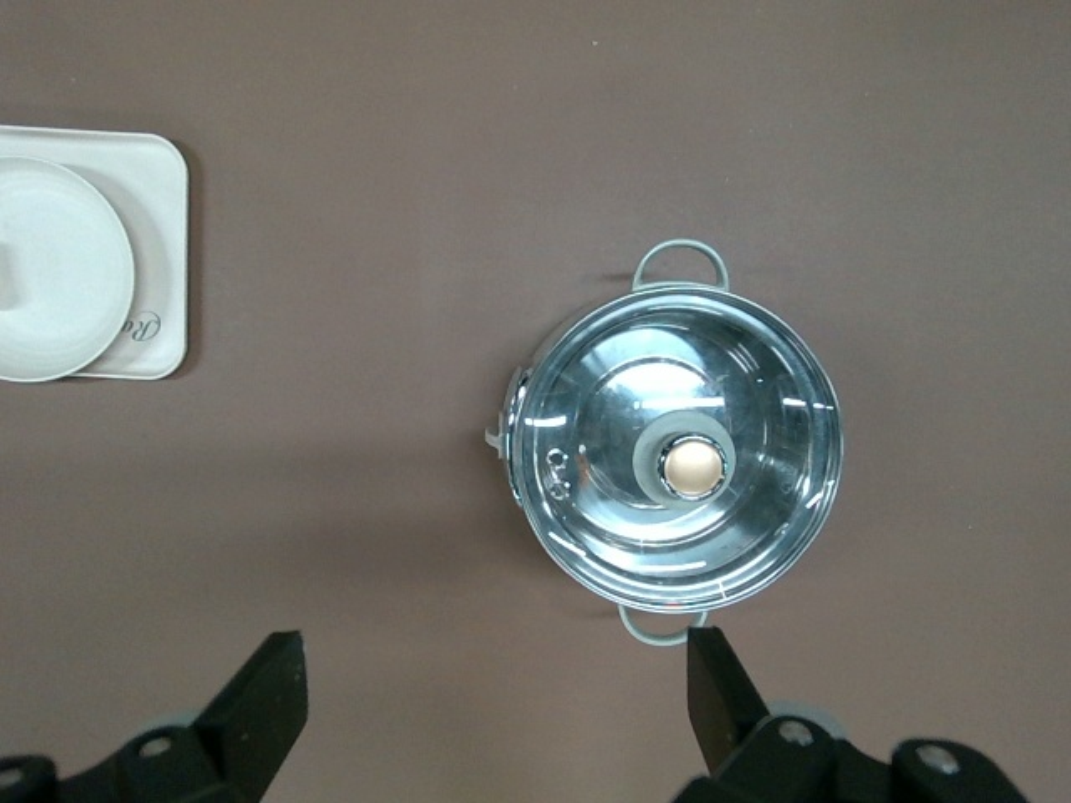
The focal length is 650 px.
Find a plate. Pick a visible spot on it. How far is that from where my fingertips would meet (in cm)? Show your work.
Where the fingertips would meet: pixel (497, 639), depth ≈ 16.4 cm
Plate: pixel (64, 246), depth ≈ 58.9 cm
Ahead = object depth - fingertip depth = 58.9 - 16.4 = 42.5 cm
Right of the fingertips ≈ -42.6 cm
Down from the fingertips ≈ -20.4 cm
Total distance = √(ahead² + right² + down²) = √(42.5² + (-42.6)² + (-20.4)²) = 63.5 cm
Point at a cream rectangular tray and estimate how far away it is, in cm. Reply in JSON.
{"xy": [139, 171], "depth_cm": 58.5}
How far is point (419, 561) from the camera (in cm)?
62.0
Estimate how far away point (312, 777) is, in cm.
63.8
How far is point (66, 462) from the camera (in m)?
0.613
